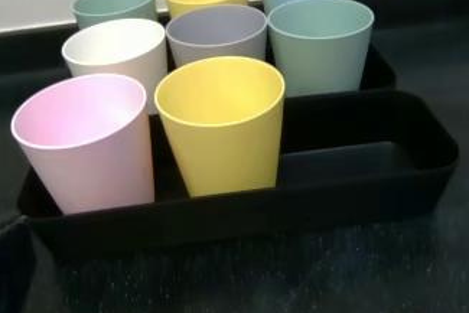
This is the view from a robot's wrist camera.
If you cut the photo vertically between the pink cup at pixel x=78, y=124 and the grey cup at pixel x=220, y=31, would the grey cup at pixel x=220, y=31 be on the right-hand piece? Yes.
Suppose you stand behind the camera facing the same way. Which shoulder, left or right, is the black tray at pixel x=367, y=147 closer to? Right.
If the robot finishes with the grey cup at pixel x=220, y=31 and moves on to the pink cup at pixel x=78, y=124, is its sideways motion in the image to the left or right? Left.
